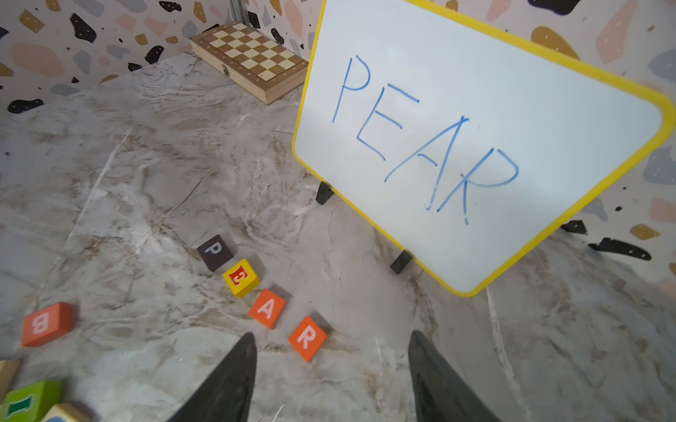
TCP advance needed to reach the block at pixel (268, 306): 12 centimeters
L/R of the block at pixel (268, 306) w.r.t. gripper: Left
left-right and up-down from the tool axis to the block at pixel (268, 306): 7 centimeters to the left, 12 centimeters down
